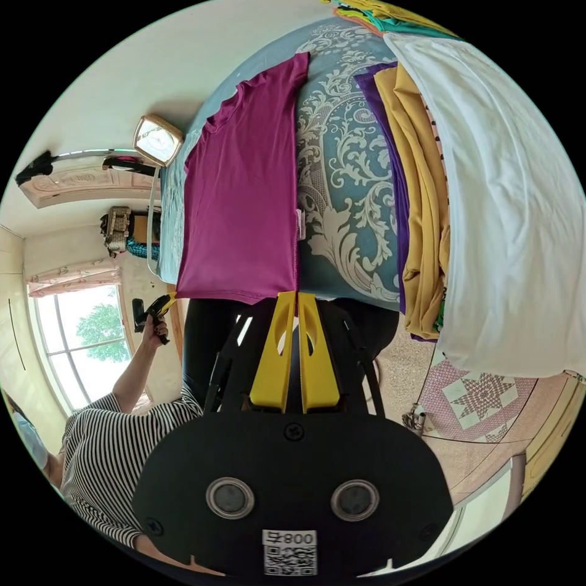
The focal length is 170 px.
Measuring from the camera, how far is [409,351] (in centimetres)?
53.3

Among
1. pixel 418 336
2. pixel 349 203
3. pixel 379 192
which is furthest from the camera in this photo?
pixel 349 203

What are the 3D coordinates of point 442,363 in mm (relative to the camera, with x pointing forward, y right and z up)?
(438, 529, -241)

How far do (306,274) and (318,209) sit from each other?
80mm

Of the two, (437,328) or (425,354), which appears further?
(425,354)

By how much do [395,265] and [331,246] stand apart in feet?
0.228

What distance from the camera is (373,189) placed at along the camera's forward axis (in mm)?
147

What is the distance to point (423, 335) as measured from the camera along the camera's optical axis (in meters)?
0.108

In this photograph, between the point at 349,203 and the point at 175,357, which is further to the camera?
the point at 175,357

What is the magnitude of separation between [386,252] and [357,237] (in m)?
0.032

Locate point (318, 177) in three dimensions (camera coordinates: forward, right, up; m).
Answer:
(0.185, 0.031, 0.141)

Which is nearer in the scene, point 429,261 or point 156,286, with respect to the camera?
point 429,261

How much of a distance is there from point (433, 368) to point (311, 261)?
0.629 meters

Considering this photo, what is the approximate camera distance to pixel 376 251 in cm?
15.2

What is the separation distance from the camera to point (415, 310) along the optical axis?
0.110 metres

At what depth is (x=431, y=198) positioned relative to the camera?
0.087 meters

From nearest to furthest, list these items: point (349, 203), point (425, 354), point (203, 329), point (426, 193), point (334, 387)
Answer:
1. point (334, 387)
2. point (426, 193)
3. point (349, 203)
4. point (203, 329)
5. point (425, 354)

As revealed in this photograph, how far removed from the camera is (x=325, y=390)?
0.061 metres

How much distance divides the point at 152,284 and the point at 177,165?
2432 millimetres

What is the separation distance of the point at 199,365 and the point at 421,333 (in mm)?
477

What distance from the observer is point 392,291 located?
0.151 m

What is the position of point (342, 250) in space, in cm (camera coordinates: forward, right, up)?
(17.3, 5.2, 4.4)

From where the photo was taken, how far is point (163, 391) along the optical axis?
2.440m
